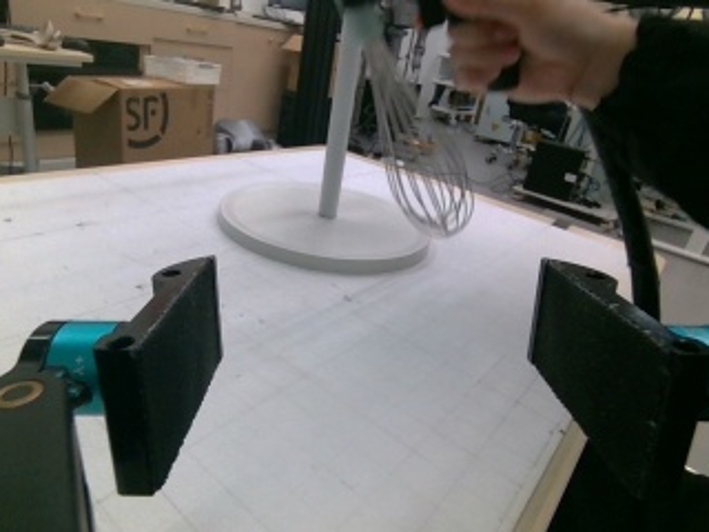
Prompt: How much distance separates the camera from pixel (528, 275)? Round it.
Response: 47 cm from the camera.

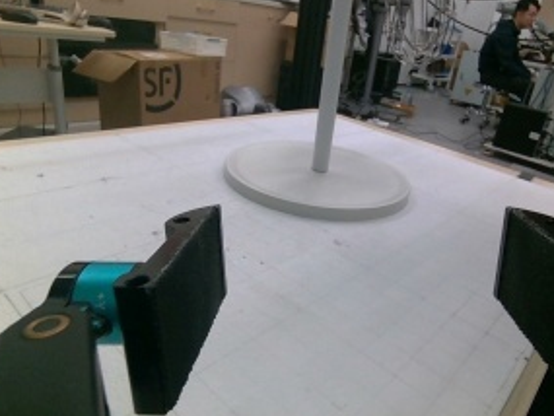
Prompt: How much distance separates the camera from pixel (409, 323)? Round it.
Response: 27 cm from the camera.

